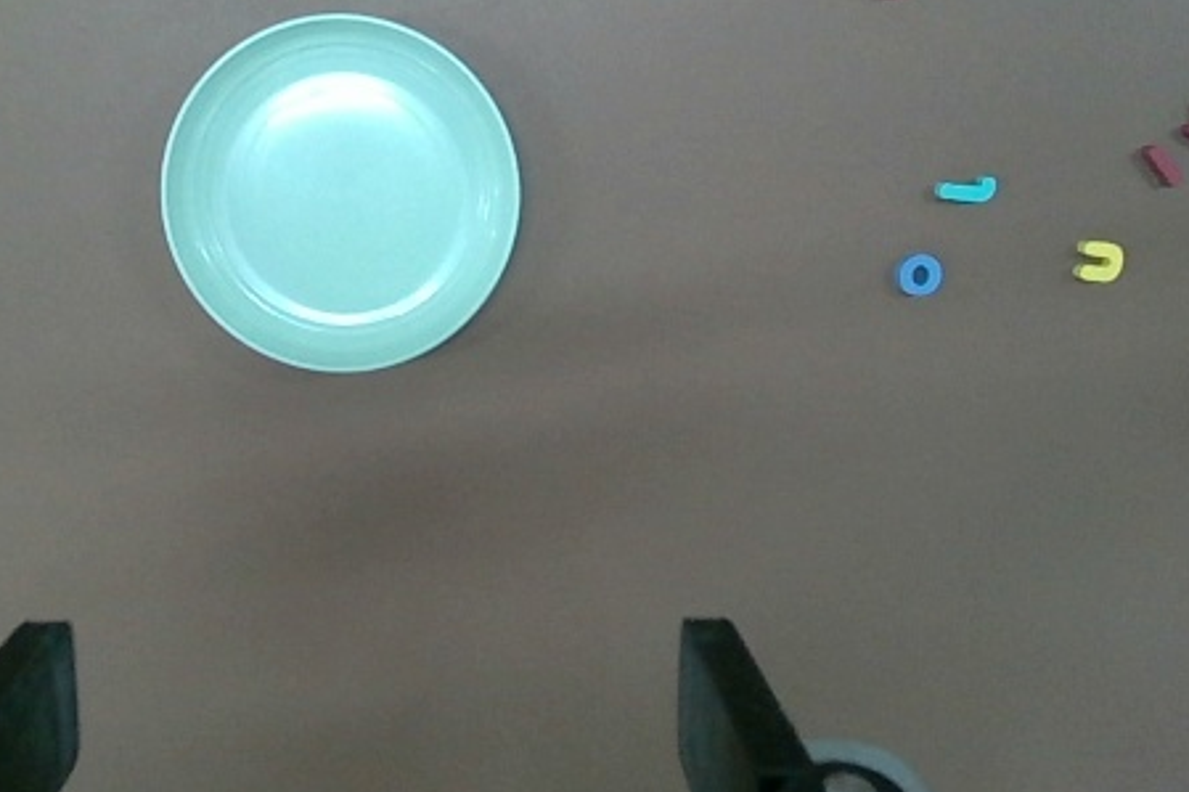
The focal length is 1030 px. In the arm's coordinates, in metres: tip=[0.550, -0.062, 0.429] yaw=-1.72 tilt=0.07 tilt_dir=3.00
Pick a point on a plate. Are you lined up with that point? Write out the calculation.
Plate: pixel (340, 176)
Going straight down, the gripper lands at: (427, 240)
Error right in the picture: about -0.049 m
Error up in the picture: about 0.037 m
Picture right, in the arm's axes = (cos(yaw), sin(yaw)) = (cos(-1.72), sin(-1.72)) = (-0.149, -0.989)
Picture up, in the arm's axes = (-sin(yaw), cos(yaw)) = (0.989, -0.149)
Move = error right * picture right + error up * picture up = -0.049 * (-0.149, -0.989) + 0.037 * (0.989, -0.149) = (0.044, 0.043) m
New position = tip + move = (0.550, -0.062) + (0.044, 0.043) = (0.594, -0.019) m
Distance to move = sqrt(0.044^2 + 0.043^2) = 0.062 m
Lined up (within 0.02 m)? 0.062 >= 0.02, so no
